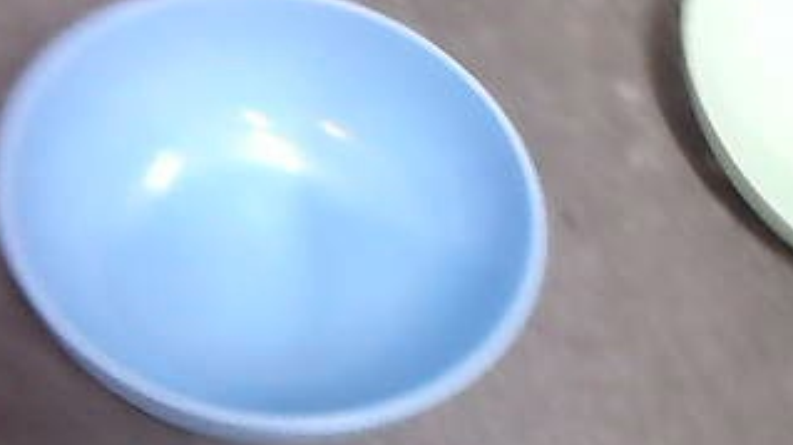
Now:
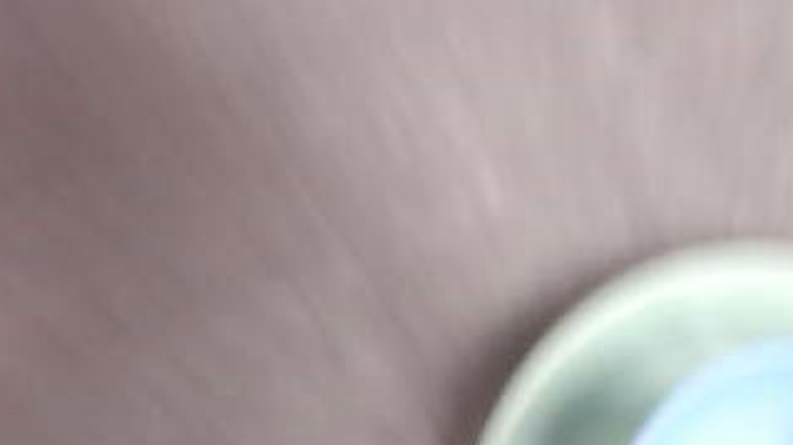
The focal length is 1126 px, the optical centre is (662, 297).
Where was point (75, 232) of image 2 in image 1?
out of view
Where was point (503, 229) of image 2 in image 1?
out of view
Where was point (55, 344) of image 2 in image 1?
out of view
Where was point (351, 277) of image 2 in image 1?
out of view
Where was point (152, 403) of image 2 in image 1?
out of view
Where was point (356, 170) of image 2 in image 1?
out of view
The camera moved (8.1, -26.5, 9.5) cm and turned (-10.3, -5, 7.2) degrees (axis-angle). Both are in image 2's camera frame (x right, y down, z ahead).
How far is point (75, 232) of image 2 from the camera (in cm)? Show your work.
Same point in image 1: out of view, so can't triangulate
Estimated depth ~ 33.9 cm
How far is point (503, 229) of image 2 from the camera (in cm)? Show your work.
Same point in image 1: out of view, so can't triangulate
Estimated depth ~ 38.1 cm
